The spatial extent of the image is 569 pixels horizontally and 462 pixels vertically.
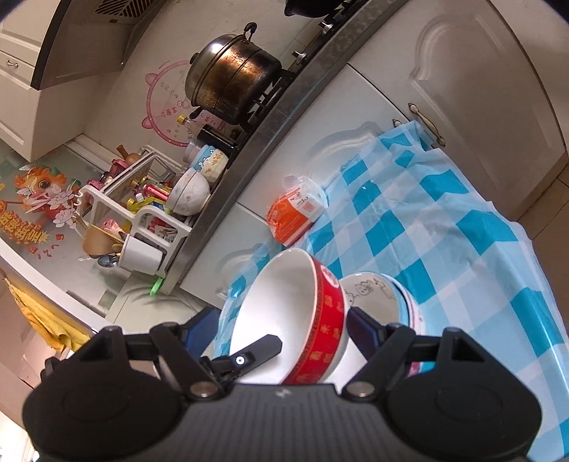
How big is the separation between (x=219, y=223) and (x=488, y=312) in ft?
1.95

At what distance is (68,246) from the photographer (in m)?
0.69

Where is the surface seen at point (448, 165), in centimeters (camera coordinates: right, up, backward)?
(21.6, 11.0, -28.6)

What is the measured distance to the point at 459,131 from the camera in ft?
1.49

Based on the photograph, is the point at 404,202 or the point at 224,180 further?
the point at 224,180

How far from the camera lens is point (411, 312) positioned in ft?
0.55

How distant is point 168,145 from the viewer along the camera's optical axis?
102.6 centimetres

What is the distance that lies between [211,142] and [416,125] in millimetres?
585

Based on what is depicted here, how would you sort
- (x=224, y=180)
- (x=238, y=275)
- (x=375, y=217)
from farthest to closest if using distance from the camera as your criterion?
1. (x=238, y=275)
2. (x=224, y=180)
3. (x=375, y=217)

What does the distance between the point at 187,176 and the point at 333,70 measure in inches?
16.29

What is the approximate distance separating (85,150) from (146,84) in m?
0.45

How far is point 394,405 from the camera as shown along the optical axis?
0.05 meters

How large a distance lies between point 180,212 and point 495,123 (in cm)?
81.4

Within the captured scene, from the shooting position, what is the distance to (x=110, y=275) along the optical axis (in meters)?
0.76

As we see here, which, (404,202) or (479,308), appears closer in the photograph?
(479,308)

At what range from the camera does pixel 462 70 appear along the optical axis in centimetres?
36.5

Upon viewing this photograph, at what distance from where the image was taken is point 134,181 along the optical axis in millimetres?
730

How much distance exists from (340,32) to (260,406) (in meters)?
0.52

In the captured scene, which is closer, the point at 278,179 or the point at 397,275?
the point at 397,275

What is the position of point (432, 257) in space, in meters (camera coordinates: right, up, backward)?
(0.153, -0.009, -0.241)

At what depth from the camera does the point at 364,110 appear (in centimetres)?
46.0

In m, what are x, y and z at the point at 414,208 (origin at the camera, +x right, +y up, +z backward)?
(0.162, 0.050, -0.298)

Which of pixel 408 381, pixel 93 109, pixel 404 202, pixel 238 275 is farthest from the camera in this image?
pixel 93 109
